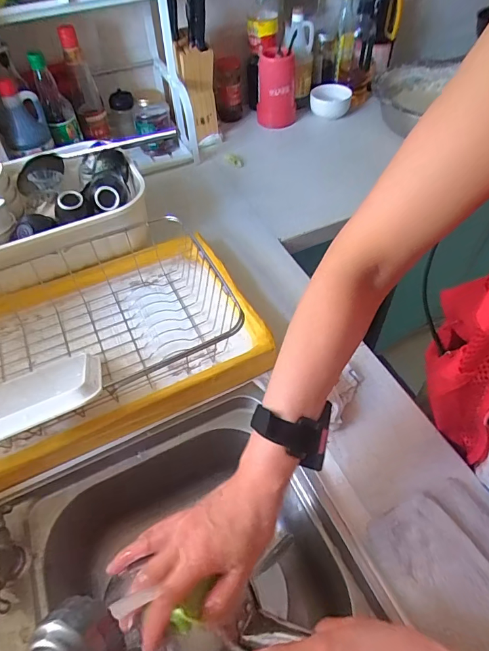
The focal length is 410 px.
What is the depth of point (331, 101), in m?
1.06
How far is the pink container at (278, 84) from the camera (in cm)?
104.6
